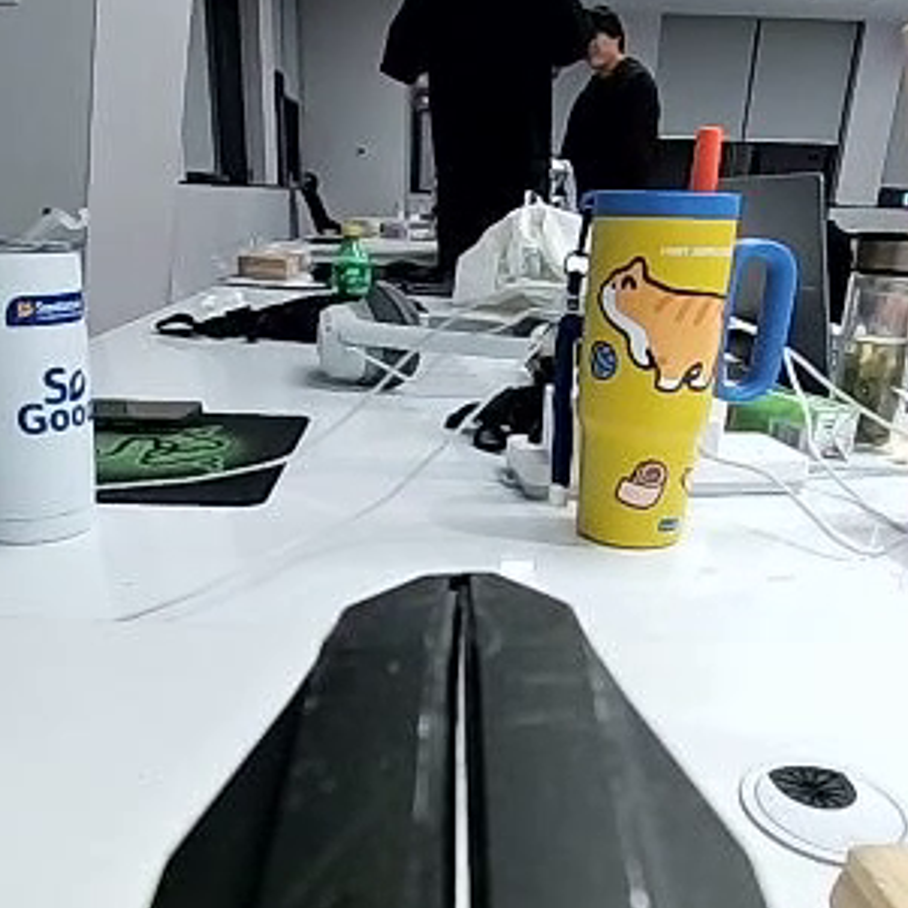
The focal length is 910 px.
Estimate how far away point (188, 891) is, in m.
0.062
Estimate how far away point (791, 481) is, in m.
0.706
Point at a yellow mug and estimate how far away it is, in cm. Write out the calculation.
Position in the image: (665, 254)
Opposite edges: (667, 545), (699, 194)
Size in the image = sqrt((699 - 667)^2 + (545 - 194)^2) = 352 px
Real size ≈ 20.8 cm
Distance from the camera = focal length * real size / size in the image = 910 * 20.8 / 352 = 53.8 cm
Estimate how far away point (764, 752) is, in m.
0.357
